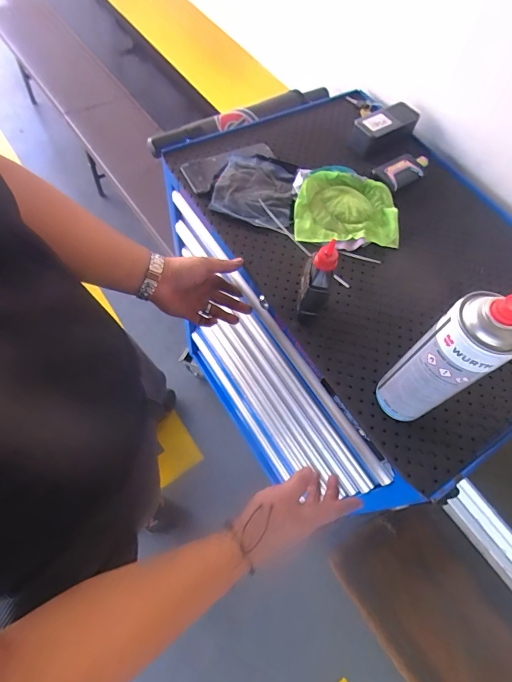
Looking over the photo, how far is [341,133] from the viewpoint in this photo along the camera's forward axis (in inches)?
30.90

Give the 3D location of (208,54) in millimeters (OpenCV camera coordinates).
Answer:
(-170, -1033, 1380)

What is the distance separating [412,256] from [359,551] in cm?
106.5

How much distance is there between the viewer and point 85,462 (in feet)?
1.857

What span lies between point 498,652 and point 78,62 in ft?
9.645

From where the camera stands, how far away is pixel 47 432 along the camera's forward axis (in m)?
0.551

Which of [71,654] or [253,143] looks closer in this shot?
[71,654]

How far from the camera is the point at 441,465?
1.529 feet

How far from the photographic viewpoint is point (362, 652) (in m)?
1.155

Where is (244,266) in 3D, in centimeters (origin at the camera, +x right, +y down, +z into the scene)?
(-1.8, -11.4, 58.9)

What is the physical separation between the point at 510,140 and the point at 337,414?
0.567m

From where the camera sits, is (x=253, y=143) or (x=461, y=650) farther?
(x=461, y=650)

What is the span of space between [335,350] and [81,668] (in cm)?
42.0

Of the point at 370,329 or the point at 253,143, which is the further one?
the point at 253,143

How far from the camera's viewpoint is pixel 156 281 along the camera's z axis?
21.00 inches

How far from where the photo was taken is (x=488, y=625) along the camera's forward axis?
1189mm

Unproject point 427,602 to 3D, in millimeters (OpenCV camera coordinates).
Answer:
(548, 837, 1225)

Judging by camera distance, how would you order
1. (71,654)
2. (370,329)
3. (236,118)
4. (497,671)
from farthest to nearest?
(497,671), (236,118), (370,329), (71,654)

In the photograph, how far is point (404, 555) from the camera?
1281 mm

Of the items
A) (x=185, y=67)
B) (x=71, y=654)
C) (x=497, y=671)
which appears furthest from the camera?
(x=185, y=67)

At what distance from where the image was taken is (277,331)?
599mm

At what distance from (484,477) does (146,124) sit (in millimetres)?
2293

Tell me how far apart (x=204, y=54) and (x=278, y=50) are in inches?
19.03
